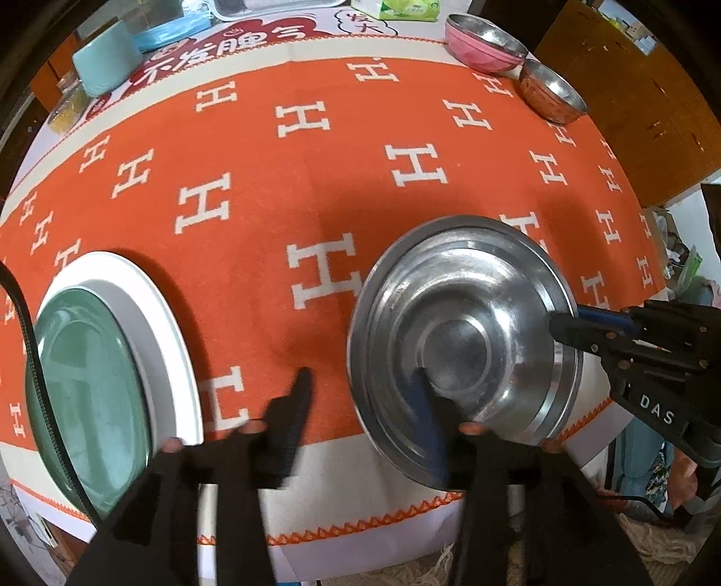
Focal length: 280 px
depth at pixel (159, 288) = 16.4cm.
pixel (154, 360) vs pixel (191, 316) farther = Pixel (191, 316).
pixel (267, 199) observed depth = 18.6cm.
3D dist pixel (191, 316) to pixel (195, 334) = 1.3cm.
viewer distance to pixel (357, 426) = 16.4cm.
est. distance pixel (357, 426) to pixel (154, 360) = 13.8cm.
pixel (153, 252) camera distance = 16.8cm.
